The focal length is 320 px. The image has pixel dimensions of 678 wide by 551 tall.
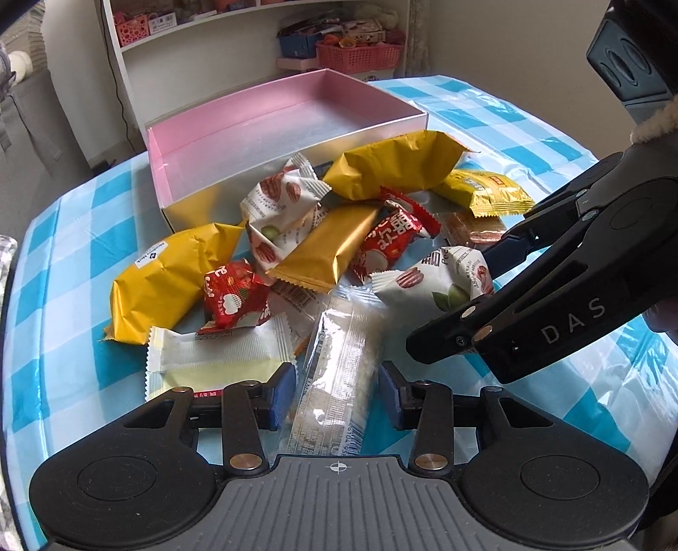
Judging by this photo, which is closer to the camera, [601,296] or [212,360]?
[601,296]

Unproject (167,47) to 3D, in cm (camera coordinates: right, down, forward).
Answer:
(-62.8, -89.5, 76.1)

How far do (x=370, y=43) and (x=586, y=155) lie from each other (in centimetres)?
87.5

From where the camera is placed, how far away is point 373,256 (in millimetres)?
207

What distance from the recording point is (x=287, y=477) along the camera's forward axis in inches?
2.20

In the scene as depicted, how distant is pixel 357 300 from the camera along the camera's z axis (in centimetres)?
16.4

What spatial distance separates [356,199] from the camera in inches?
8.75

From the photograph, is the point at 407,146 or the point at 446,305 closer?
the point at 446,305

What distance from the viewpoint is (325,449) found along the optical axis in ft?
0.412

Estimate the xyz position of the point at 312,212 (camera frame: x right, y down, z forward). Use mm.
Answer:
(-18, -54, 209)

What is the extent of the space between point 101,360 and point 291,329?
0.143m

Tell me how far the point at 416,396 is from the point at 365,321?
0.218 ft

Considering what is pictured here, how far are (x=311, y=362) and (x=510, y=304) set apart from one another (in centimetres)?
9.4

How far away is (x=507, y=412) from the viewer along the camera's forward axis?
0.080m

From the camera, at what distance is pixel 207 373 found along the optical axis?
157mm

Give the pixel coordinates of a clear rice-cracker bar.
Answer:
[339, 373]

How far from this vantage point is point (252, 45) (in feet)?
3.156
